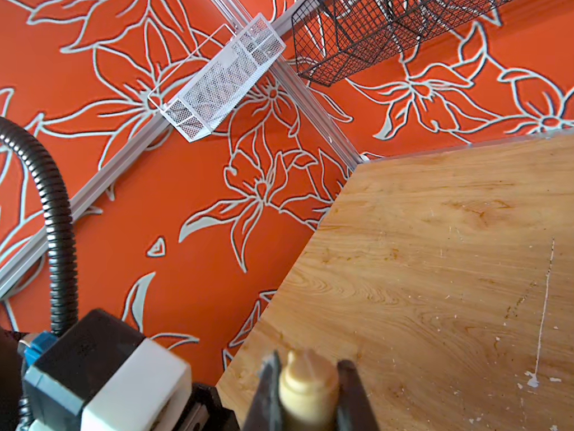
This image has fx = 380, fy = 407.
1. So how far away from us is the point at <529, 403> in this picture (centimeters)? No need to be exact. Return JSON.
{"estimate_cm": 39}
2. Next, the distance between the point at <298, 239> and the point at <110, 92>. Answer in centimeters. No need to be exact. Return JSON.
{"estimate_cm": 52}
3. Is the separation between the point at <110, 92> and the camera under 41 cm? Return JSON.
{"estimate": false}
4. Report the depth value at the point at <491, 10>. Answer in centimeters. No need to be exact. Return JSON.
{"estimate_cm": 52}
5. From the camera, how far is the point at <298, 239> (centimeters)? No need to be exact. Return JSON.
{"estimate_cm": 97}
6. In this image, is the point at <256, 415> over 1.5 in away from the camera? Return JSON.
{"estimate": true}
